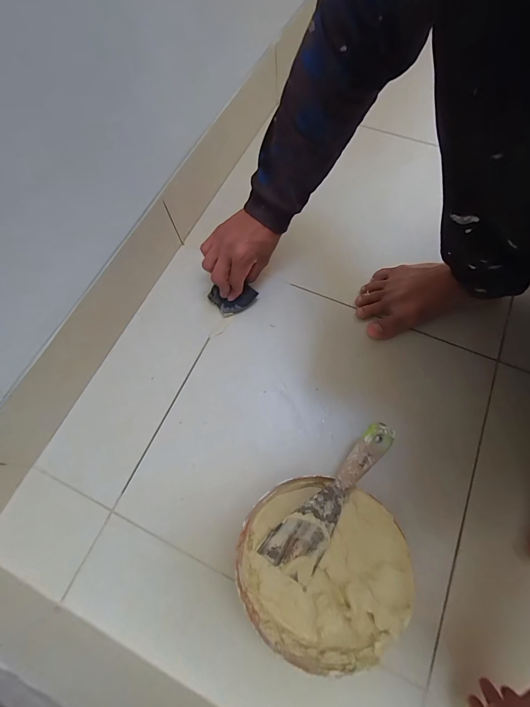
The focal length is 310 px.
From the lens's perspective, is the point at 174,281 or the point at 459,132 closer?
the point at 459,132

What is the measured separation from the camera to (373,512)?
1.177 feet

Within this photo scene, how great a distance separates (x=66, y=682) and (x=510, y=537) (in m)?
0.496

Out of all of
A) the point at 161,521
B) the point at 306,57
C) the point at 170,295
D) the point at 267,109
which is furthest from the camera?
the point at 267,109

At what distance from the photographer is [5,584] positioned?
0.375m

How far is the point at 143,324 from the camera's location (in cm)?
48.9

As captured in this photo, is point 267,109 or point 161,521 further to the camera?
point 267,109

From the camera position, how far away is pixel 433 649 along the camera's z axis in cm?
34.9

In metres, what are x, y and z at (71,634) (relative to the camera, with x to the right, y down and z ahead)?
(-0.207, 0.301, 0.334)

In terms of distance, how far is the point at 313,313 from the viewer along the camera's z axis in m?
0.489

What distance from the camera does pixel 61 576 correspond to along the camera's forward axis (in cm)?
37.7

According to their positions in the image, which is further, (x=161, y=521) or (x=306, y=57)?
(x=161, y=521)

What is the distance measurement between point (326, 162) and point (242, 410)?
0.344 m

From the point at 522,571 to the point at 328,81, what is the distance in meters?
0.618

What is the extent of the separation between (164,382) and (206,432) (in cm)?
9.8

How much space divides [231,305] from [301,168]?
8.23 inches

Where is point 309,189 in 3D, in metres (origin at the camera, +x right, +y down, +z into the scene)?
(0.059, -0.217, 0.413)

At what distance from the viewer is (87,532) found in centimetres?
39.7

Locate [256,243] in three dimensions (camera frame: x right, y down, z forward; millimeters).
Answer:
(-11, -150, 425)

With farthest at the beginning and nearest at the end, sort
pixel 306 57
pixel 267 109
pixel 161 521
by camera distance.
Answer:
1. pixel 267 109
2. pixel 161 521
3. pixel 306 57

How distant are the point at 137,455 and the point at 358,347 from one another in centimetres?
35.0

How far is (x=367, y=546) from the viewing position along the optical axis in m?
0.353

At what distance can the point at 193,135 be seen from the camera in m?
0.474
